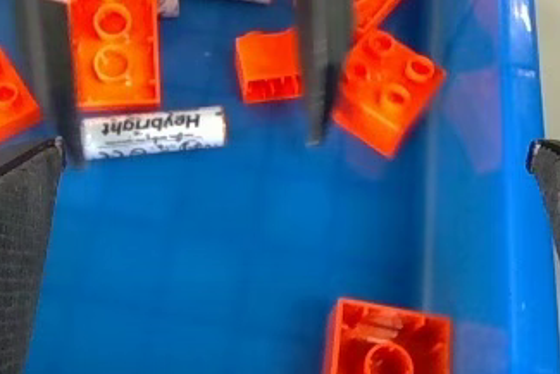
(1) Which half of the picture (left or right) would you mask so that the orange two-by-three brick at [112, 14] disappears?
Solution: Left
(2) To move the battery at [154, 131] toward the frame edge it is already nearest, should the wrist yaw right or left?
Solution: Right
(3) If this photo were cut into a left photo and a right photo, which one, right or left, would the orange two-by-three brick at [112, 14] mostly fit into?
Solution: Left
